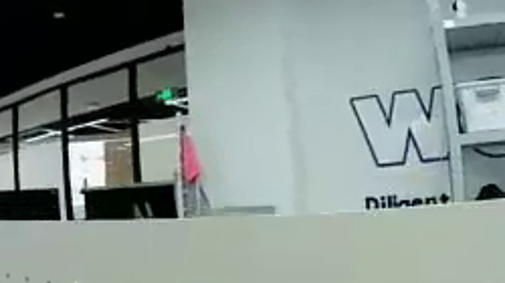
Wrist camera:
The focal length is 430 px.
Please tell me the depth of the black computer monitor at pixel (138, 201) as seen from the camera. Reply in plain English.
Seen from the camera, the black computer monitor at pixel (138, 201) lies at a depth of 333.8 centimetres.
